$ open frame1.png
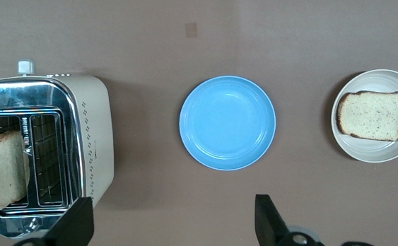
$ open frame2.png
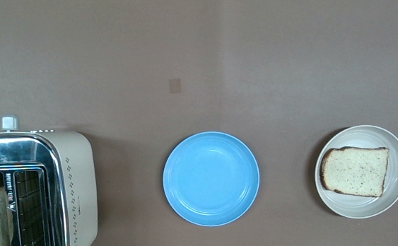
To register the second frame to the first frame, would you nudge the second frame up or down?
up
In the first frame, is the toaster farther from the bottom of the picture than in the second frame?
yes
